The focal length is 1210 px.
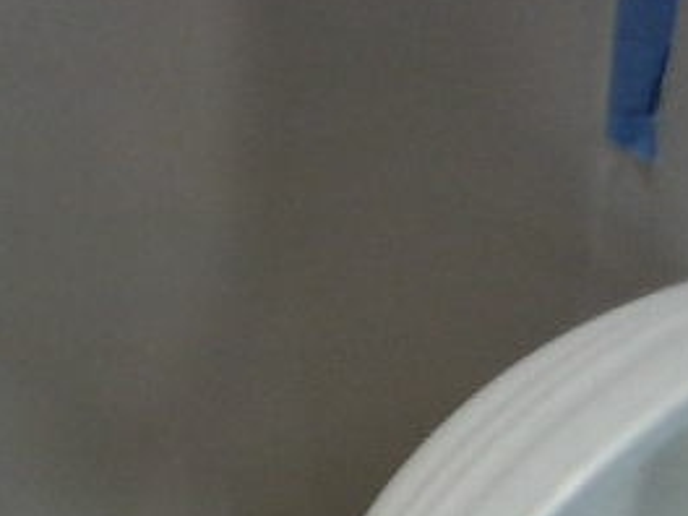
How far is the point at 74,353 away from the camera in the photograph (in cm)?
16.8

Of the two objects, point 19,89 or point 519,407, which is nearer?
point 519,407

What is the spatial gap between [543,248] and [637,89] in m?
0.027

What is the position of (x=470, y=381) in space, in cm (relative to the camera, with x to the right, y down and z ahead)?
(1.9, 1.9, 18.9)

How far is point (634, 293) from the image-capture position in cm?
19.6

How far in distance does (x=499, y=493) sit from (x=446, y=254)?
6.5 centimetres

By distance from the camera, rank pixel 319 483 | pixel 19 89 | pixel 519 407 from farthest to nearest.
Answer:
pixel 319 483 → pixel 19 89 → pixel 519 407

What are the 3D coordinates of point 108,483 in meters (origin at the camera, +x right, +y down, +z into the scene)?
(-0.034, 0.033, 0.173)

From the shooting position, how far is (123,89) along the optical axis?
0.542ft

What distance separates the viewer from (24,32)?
6.29 inches

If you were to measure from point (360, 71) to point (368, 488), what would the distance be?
0.206 feet

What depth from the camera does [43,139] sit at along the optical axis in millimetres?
163

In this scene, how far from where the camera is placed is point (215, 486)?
17.8 centimetres

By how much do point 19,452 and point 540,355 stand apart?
7.4 cm

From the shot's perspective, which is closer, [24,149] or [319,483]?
[24,149]

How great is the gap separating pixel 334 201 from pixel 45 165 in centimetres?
4.2

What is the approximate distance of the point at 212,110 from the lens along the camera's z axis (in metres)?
0.170

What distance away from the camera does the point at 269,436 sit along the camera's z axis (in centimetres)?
18.0

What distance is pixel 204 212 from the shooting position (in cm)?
17.1

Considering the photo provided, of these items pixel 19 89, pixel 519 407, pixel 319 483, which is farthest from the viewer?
pixel 319 483

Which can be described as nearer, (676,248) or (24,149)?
(24,149)

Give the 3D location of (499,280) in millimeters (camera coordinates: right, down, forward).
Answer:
(23, 4, 188)
